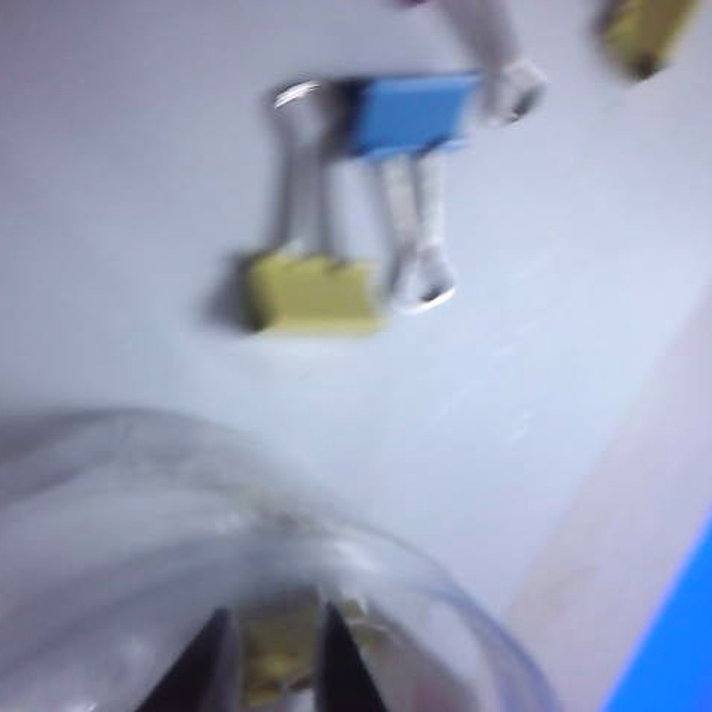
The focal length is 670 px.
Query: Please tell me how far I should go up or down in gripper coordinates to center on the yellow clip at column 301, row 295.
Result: Up: 2.6 cm
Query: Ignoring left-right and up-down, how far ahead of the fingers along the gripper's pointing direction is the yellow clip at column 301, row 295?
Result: Approximately 5.7 cm
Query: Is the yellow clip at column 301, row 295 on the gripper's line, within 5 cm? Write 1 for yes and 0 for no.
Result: 1
